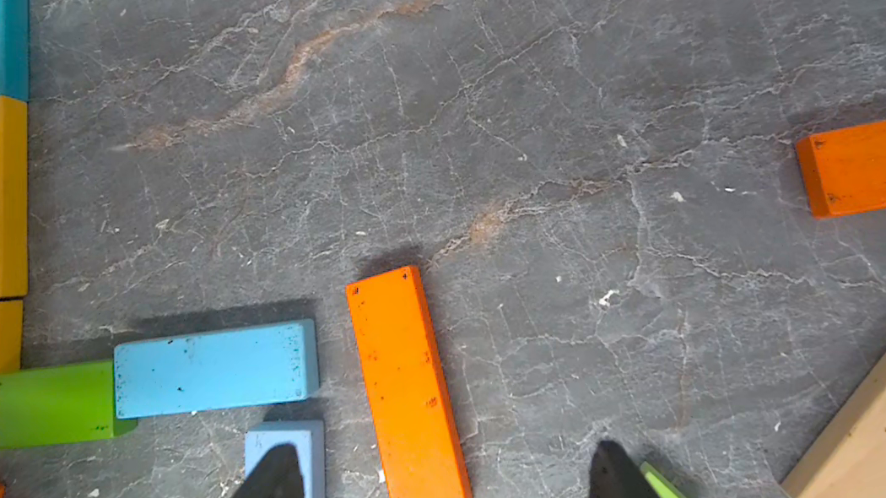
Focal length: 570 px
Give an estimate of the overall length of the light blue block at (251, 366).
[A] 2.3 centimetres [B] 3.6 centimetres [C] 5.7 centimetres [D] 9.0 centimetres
D
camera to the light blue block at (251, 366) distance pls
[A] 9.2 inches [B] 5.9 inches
A
